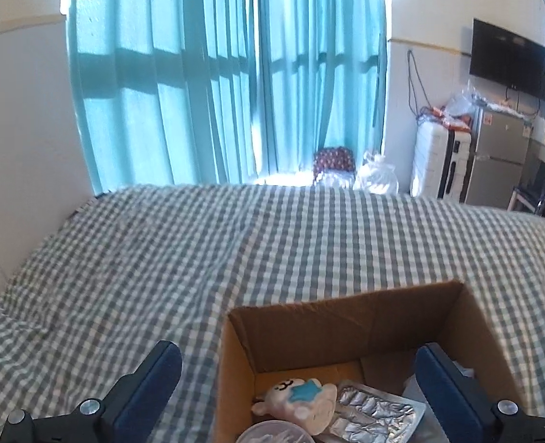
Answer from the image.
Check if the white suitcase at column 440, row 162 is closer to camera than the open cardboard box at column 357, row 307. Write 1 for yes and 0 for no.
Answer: 0
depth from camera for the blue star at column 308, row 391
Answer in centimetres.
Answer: 21.6 centimetres.
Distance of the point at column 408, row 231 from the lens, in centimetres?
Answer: 43.6 centimetres.
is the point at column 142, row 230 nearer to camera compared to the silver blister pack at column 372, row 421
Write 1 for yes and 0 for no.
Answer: 0
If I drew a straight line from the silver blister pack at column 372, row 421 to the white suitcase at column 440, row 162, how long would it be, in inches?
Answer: 67.1 inches.
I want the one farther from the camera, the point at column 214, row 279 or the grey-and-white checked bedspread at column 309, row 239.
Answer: The grey-and-white checked bedspread at column 309, row 239.
